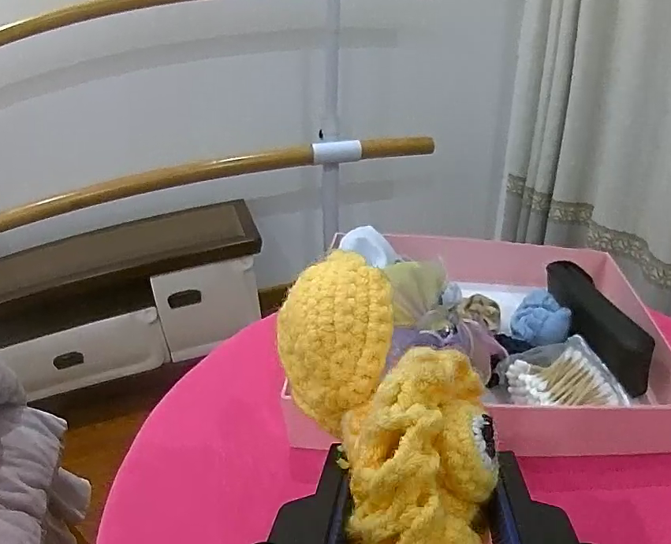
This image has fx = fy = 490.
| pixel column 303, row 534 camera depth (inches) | 3.2 |
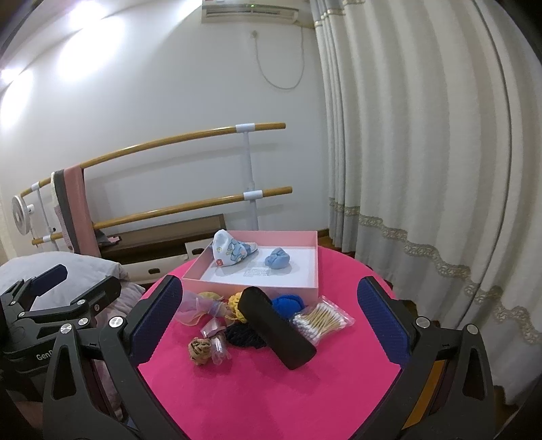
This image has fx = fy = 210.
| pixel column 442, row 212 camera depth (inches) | 31.4 |
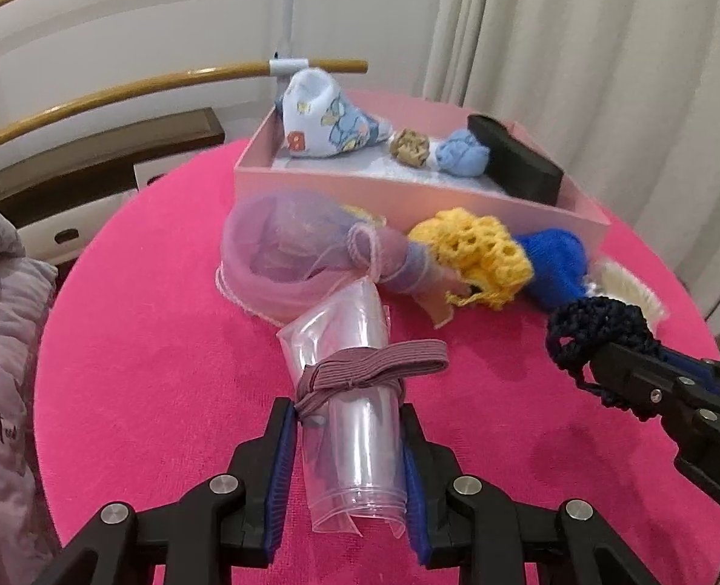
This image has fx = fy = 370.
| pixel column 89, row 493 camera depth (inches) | 5.2 |
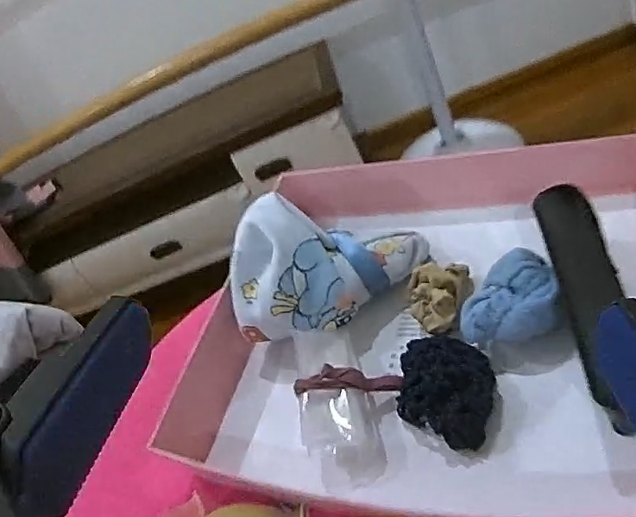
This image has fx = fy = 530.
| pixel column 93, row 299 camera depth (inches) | 61.2 |
